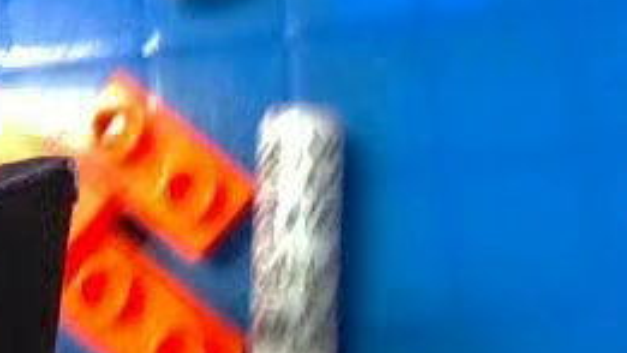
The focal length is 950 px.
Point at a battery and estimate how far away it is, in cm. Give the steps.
Position in the image: (296, 222)
Endpoints: (254, 258), (340, 262)
Span in pixels = sqrt((340 - 254)^2 + (262 - 258)^2) = 86 px
True span ≈ 1.4 cm
Depth = focal length * true span / span in pixels = 950 * 1.4 / 86 = 15.5 cm
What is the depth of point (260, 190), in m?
0.156
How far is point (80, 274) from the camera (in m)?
0.151
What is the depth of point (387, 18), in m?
0.171
